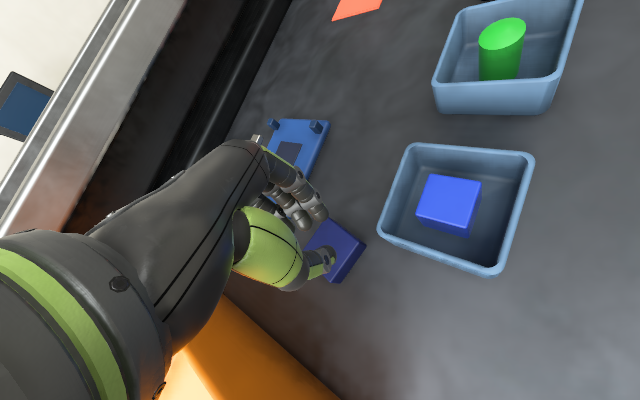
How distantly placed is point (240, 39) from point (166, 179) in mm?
283

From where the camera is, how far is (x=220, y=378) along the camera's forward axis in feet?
0.527

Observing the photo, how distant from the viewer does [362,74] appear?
0.299 meters

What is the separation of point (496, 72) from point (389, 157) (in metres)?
0.105

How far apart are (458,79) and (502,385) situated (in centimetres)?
24.2

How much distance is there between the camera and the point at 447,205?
163 millimetres

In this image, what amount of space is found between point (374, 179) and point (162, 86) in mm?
381

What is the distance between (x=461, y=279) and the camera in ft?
0.581

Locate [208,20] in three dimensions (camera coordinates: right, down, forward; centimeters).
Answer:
(-19.4, -31.3, 41.8)

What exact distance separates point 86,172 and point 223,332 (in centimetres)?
28.0

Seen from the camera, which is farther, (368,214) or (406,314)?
(368,214)

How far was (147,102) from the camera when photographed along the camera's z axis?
0.380 m

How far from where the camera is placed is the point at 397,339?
186 millimetres

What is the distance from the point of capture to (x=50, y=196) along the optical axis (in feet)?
0.950

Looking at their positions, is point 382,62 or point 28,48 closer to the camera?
point 382,62

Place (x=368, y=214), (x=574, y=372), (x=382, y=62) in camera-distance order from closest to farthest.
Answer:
1. (x=574, y=372)
2. (x=368, y=214)
3. (x=382, y=62)

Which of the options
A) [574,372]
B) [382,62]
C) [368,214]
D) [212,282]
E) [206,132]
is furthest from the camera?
[206,132]

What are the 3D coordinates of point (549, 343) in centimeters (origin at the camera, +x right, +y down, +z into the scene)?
(13.7, 8.6, 14.4)

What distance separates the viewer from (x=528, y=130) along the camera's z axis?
0.608 ft

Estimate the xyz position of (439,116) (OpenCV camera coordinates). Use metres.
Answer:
(0.113, -0.079, 0.228)

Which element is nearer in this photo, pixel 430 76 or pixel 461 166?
pixel 461 166

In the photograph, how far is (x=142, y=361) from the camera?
0.179 feet

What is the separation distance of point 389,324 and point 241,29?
1.738 ft
